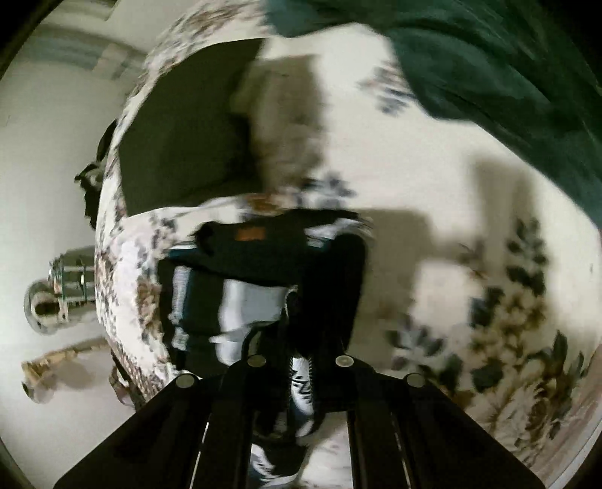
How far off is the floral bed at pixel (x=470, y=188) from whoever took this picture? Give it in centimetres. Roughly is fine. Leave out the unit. 15
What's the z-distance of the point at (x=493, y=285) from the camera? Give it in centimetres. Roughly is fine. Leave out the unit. 14
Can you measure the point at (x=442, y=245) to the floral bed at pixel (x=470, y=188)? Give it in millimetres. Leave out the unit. 56
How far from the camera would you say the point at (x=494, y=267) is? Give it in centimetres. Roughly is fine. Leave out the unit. 14
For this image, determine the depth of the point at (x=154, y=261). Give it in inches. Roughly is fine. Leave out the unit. 14
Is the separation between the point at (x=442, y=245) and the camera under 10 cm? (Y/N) N
